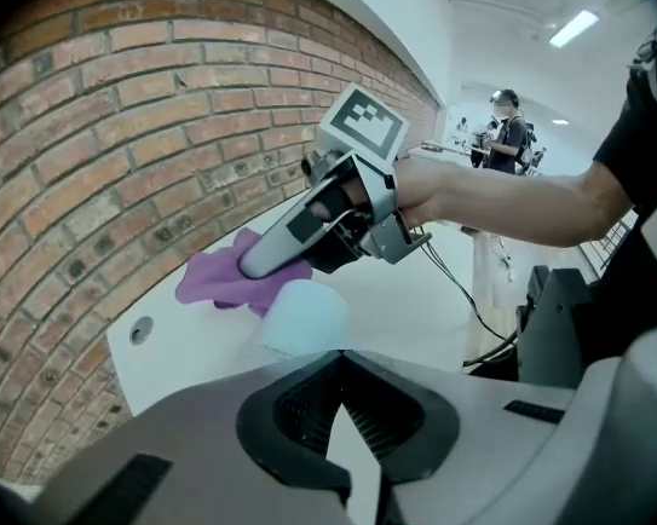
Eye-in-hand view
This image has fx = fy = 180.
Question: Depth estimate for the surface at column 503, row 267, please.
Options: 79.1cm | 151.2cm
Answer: 151.2cm

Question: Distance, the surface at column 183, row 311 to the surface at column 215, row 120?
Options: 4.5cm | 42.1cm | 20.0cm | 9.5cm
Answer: 42.1cm

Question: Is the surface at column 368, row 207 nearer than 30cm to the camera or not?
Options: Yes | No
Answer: Yes

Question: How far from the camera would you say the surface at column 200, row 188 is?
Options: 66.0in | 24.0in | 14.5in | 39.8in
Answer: 14.5in

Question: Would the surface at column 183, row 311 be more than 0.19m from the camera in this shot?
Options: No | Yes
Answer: Yes

